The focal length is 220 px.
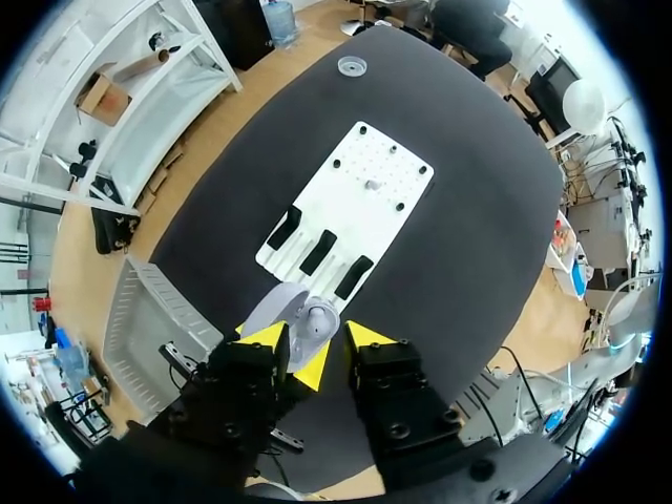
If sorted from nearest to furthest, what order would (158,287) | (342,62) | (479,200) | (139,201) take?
(158,287)
(479,200)
(342,62)
(139,201)

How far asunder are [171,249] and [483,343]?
0.629 m

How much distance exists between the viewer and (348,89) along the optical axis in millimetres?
355

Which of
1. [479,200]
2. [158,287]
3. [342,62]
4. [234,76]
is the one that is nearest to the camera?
[158,287]

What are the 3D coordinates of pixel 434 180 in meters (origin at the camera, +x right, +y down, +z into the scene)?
(0.190, -0.111, 0.336)

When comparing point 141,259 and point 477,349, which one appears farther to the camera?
point 141,259

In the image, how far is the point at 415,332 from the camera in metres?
0.324

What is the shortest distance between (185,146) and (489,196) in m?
1.589

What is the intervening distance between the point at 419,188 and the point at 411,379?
0.327 m

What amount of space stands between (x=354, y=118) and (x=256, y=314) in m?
0.371

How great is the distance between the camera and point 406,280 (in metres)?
0.330

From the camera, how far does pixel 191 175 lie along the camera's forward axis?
3.753 ft

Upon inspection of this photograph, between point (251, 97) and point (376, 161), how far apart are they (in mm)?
1279

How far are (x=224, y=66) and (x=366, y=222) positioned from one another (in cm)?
136.3

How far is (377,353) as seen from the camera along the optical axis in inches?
3.05

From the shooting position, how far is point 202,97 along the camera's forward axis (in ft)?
3.349

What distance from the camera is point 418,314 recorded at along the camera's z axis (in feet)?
1.069

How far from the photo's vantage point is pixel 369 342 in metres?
0.085

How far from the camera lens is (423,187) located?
33.1 cm

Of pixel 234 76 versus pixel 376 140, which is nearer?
pixel 376 140

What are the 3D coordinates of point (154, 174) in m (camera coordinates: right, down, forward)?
(-1.133, -0.474, 1.126)

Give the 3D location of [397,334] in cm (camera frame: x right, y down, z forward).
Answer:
(12.0, 14.5, 32.6)

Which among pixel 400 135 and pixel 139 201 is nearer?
pixel 400 135
